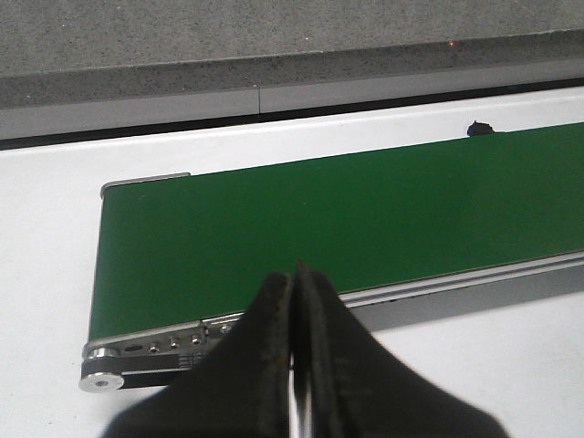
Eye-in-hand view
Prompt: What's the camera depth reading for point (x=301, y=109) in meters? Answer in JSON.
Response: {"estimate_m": 0.586}

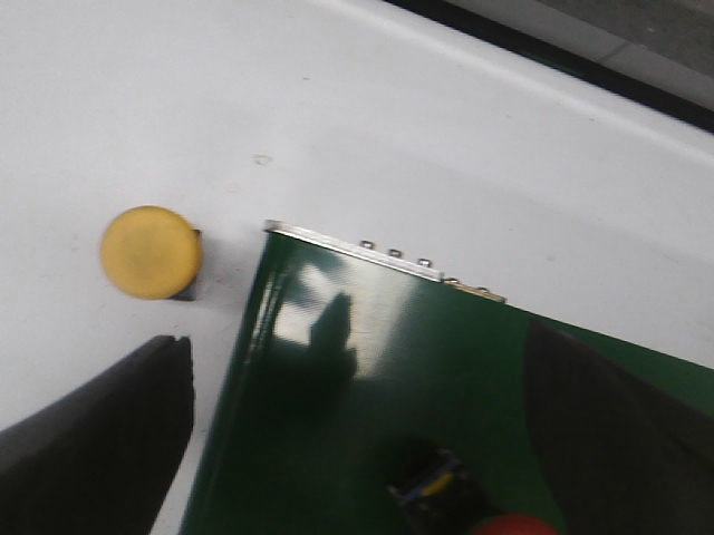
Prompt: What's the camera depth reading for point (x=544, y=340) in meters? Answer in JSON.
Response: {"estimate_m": 0.113}

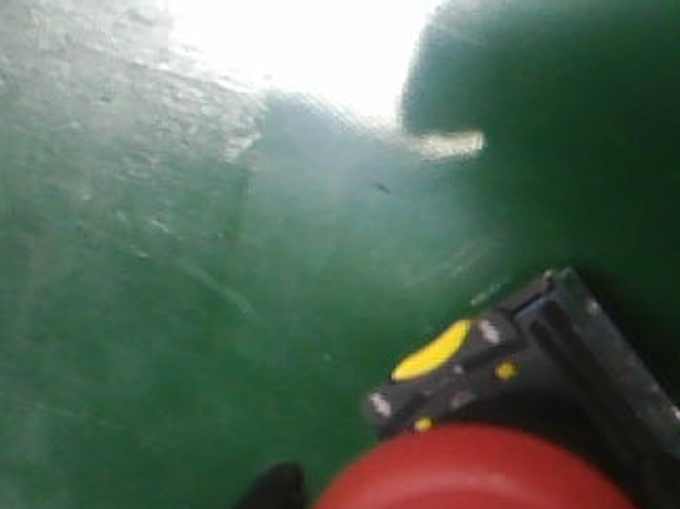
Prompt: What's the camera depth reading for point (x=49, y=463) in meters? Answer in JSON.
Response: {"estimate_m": 0.186}

